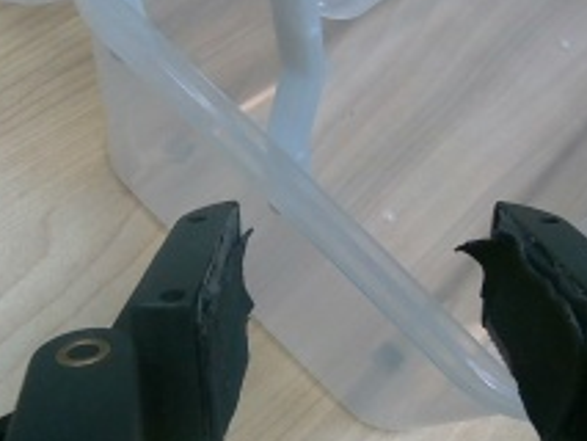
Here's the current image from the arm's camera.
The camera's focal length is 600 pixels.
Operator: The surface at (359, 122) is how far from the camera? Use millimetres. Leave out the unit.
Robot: 276
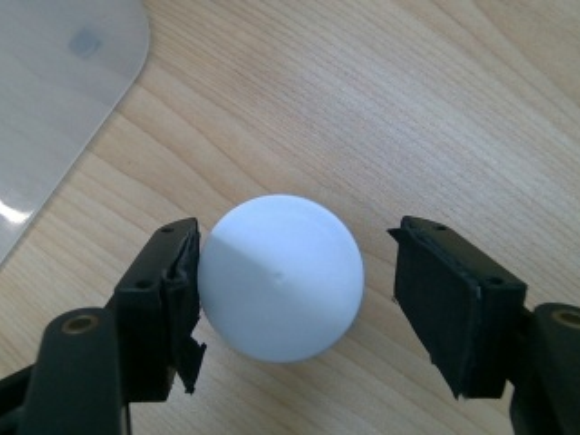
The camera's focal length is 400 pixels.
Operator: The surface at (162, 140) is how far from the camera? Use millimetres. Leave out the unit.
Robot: 152
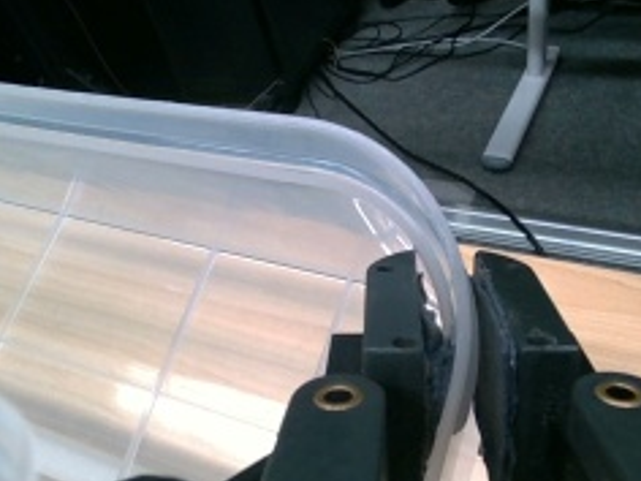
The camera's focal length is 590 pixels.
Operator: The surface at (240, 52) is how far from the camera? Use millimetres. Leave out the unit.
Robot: 1508
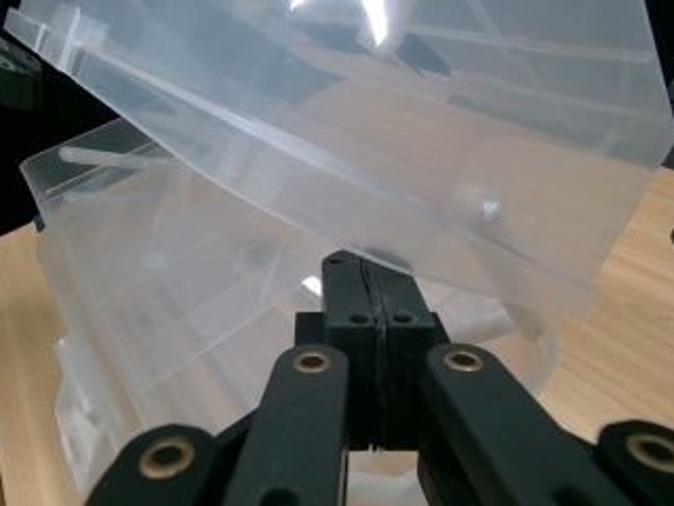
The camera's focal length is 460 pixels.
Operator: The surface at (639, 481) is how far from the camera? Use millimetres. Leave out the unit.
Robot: 51
